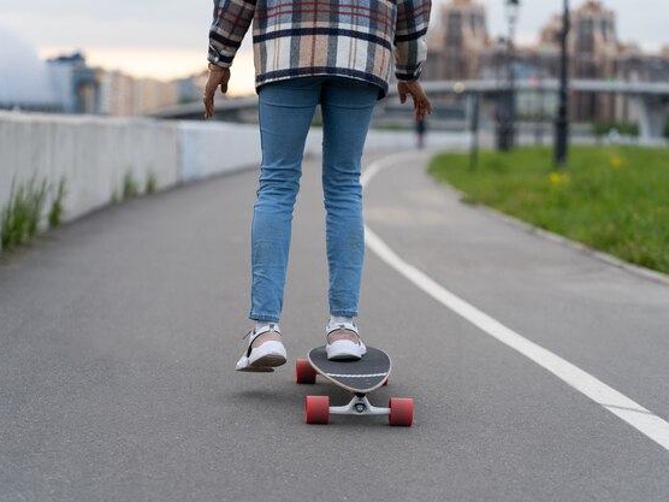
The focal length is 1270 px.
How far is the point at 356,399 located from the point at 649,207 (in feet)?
33.2

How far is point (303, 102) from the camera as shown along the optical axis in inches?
176

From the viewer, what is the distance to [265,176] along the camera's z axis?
15.2ft

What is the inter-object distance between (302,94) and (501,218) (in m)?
11.0

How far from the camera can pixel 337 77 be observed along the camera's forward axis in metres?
4.39

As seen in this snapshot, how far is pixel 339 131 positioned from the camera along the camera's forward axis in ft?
15.0

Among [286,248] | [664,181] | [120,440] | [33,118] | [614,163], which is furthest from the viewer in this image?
[614,163]

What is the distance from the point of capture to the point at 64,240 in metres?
10.7

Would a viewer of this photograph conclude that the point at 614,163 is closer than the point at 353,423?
No

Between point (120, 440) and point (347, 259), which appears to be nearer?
point (120, 440)

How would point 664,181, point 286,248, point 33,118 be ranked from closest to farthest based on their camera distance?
point 286,248 < point 33,118 < point 664,181

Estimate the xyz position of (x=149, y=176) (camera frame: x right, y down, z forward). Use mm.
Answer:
(-2777, -1122, 19110)

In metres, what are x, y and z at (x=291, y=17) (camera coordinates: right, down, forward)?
(-0.15, -0.81, 4.40)

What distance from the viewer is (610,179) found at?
62.9 feet

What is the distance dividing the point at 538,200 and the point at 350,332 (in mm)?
12834

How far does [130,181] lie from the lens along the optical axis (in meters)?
17.2

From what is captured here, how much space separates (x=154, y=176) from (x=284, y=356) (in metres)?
15.5

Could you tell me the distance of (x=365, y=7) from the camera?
4.42 metres

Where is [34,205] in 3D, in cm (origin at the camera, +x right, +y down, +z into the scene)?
(-247, -38, 1046)

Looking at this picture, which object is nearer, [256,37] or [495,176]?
[256,37]

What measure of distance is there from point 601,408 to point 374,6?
5.33 ft

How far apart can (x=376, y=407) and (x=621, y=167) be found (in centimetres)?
2085

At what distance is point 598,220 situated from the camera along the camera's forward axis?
13196 mm
